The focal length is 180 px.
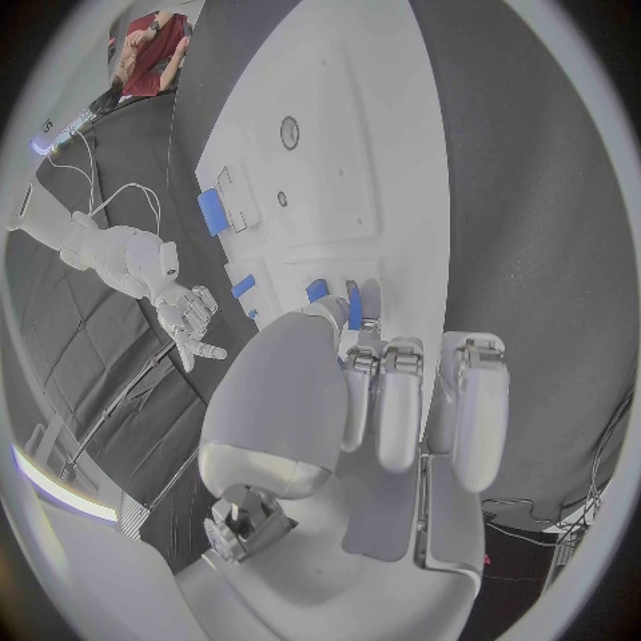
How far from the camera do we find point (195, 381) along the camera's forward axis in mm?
1050

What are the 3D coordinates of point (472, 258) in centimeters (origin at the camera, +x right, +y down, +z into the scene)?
(9.7, -3.4, 9.3)

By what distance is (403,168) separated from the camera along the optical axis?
0.301 feet

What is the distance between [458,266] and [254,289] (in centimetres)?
28.2

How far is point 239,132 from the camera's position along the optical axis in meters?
0.156

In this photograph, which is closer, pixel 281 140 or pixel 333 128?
pixel 333 128

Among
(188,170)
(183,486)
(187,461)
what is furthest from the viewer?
(187,461)

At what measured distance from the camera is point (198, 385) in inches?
41.92

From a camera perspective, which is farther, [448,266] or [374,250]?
[374,250]

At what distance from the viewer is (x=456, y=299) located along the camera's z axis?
4.49 inches

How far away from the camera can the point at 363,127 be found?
0.091 metres

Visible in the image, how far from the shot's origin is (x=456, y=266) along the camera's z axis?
10.4 centimetres

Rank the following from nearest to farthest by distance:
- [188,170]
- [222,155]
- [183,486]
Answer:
[222,155]
[188,170]
[183,486]

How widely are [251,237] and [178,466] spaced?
4.582 ft

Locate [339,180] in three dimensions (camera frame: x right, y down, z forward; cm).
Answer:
(1.2, -8.1, 11.5)

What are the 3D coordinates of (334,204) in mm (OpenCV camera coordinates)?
(8, -72, 128)

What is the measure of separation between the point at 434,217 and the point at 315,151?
0.301 feet

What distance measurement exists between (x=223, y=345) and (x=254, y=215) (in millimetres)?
1189

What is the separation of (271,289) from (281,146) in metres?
0.169

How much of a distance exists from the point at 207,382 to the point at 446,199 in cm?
142.6

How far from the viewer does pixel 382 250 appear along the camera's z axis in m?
0.131

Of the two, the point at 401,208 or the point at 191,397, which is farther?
the point at 191,397

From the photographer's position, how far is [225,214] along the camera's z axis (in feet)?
0.823
